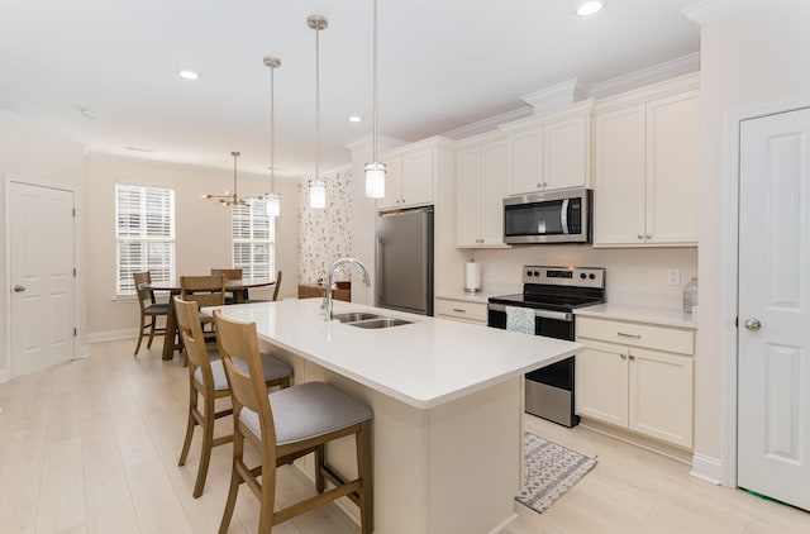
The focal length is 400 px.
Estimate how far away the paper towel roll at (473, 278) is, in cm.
398.8
